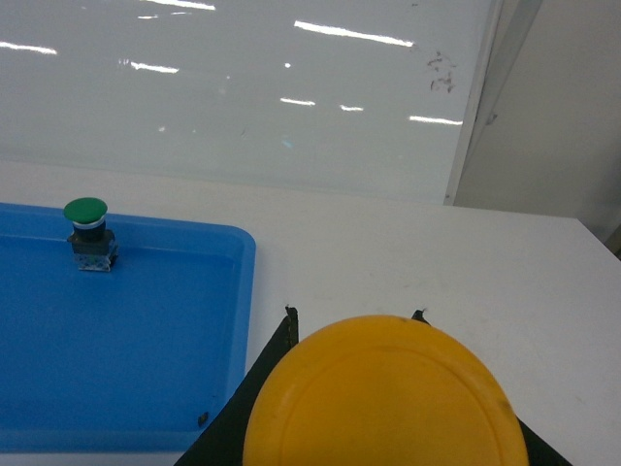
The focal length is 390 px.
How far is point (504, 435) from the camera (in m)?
0.06
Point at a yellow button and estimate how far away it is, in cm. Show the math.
Position in the image: (383, 398)
Edge pixels: (261, 390), (503, 390)
Size in pixels = 503 − 261 = 242 px
Physical size ≈ 4.1 cm
Depth = focal length × physical size / size in pixels = 390 × 4.1 / 242 = 6.6 cm
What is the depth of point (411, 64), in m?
0.60
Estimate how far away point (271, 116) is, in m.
0.60
